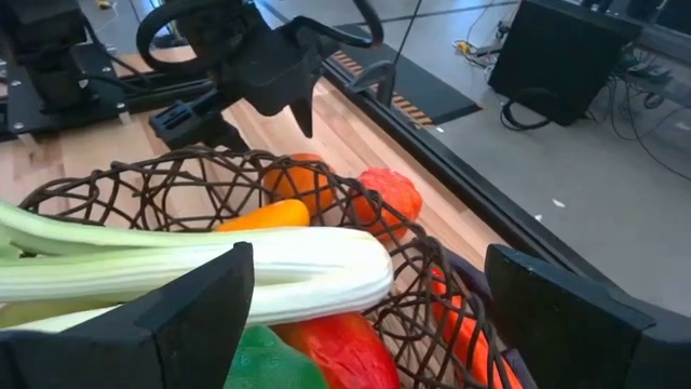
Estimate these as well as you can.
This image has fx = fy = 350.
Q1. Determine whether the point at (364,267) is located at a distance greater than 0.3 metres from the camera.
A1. no

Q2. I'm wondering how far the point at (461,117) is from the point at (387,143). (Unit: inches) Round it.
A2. around 74 inches

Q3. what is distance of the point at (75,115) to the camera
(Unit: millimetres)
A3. around 430 millimetres

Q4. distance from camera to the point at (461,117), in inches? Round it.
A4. around 86 inches

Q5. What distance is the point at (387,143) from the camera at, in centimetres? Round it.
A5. around 49 centimetres

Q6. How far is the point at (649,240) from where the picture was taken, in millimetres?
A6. around 1600 millimetres

